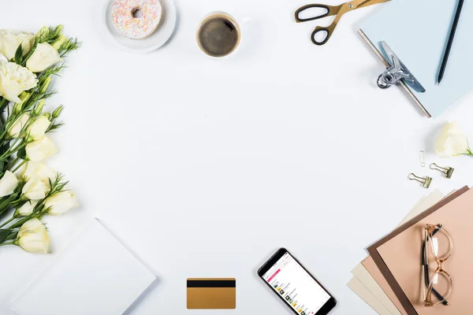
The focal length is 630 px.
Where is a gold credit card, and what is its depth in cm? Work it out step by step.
Pixel: (211, 293)
Opposite edges: (187, 293), (236, 293)
Span in pixels = 236 - 187 = 49 px
Actual span ≈ 8.6 cm
Distance from the camera = focal length × actual span / span in pixels = 630 × 8.6 / 49 = 110.6 cm
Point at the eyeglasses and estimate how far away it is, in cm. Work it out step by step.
Pixel: (439, 276)
Opposite edges: (436, 305), (437, 224)
Span in pixels = √((437 - 436)² + (305 - 224)²) = 81 px
Actual span ≈ 13.9 cm
Distance from the camera = focal length × actual span / span in pixels = 630 × 13.9 / 81 = 108.1 cm
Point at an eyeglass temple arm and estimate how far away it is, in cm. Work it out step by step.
Pixel: (426, 271)
Opposite edges: (423, 242), (441, 303)
Span in pixels = √((441 - 423)² + (303 - 242)²) = 64 px
Actual span ≈ 10.9 cm
Distance from the camera = focal length × actual span / span in pixels = 630 × 10.9 / 64 = 107.3 cm
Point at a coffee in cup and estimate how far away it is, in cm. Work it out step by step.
Pixel: (218, 35)
Opposite edges: (206, 53), (231, 16)
Span in pixels = √((231 - 206)² + (53 - 16)²) = 45 px
Actual span ≈ 7.7 cm
Distance from the camera = focal length × actual span / span in pixels = 630 × 7.7 / 45 = 107.8 cm
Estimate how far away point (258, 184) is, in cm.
109.8
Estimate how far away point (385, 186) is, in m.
1.099
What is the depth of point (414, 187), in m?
1.097
